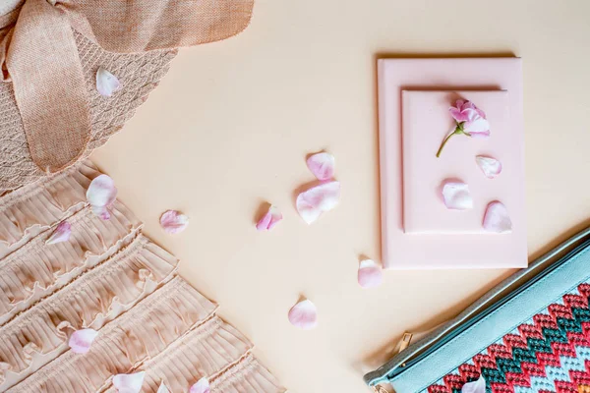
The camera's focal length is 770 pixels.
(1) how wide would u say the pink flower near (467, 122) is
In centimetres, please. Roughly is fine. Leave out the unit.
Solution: 4
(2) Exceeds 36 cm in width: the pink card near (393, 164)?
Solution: no
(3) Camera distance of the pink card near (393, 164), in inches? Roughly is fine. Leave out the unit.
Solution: 31
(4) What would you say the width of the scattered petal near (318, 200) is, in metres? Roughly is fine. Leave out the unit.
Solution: 0.03
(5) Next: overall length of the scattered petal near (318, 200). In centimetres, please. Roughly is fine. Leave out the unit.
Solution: 5
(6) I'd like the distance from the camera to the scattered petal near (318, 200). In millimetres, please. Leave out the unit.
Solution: 785
